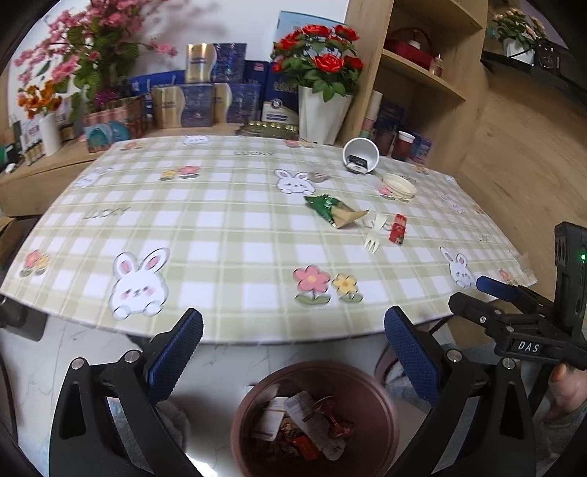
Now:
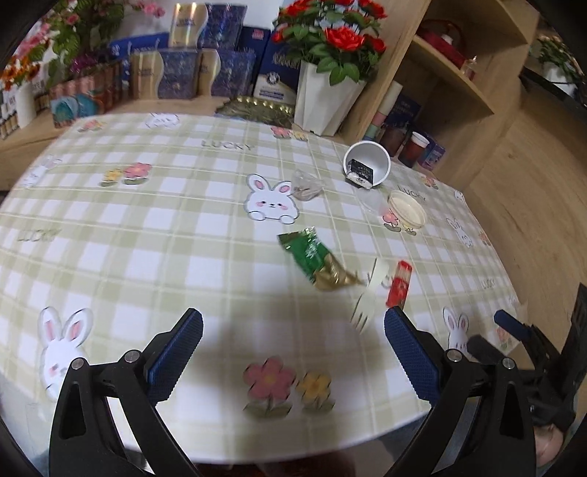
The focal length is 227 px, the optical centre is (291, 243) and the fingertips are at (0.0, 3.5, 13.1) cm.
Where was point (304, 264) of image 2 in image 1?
[325, 213]
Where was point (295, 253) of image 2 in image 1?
[317, 208]
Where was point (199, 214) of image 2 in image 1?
[245, 191]
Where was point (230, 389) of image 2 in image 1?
[284, 285]
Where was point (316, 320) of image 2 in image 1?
[338, 244]
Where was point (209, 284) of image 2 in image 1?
[261, 226]
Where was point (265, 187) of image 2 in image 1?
[288, 175]
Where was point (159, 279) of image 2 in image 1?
[224, 225]
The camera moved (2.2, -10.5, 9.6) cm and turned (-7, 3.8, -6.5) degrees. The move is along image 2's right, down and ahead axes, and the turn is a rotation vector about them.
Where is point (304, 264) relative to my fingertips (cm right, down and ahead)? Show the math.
Same point in image 1: (325, 213)
Lens distortion: small
Without the rotation = (325, 213) rotated by (7, -3.8, 6.5) degrees = (315, 188)
Parallax in y = 188 - 264 = -76 px
Pixels from centre = 188 - 243 = -55 px
Depth = (focal length × move down - pixels from centre × move ahead) / parallax = (227 × (-10.5) - (-55) × 9.6) / (-76) = (-2383.5 - (-528)) / (-76) = -1855.5 / (-76) = 24.4 cm
Right of the camera = (x - centre x) × depth / focal length = (304 - 291) × 24.4 / 227 = 1.4 cm
Down from the camera = (y - centre y) × depth / focal length = (264 - 243) × 24.4 / 227 = 2.3 cm
From the fingertips = (right, down, depth) - fingertips = (1.4, 2.3, 24.4) - (0.0, 3.5, 13.1) = (1.4, -1.2, 11.3) cm
Would the fingertips close on that exact spot? no
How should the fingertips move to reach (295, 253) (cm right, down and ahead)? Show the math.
Same point in image 1: (317, 208)
Lens distortion: small
Without the rotation = (317, 208) rotated by (7, -3.8, 6.5) degrees = (308, 182)
Parallax in y = 182 - 253 = -71 px
Pixels from centre = 182 - 243 = -61 px
Depth = (focal length × move down - pixels from centre × move ahead) / parallax = (227 × (-10.5) - (-61) × 9.6) / (-71) = (-2383.5 - (-585.6)) / (-71) = -1797.9 / (-71) = 25.3 cm
Right of the camera = (x - centre x) × depth / focal length = (295 - 291) × 25.3 / 227 = 0.4 cm
Down from the camera = (y - centre y) × depth / focal length = (253 - 243) × 25.3 / 227 = 1.1 cm
From the fingertips = (right, down, depth) - fingertips = (0.4, 1.1, 25.3) - (0.0, 3.5, 13.1) = (0.4, -2.4, 12.2) cm
Would the fingertips close on that exact spot? no
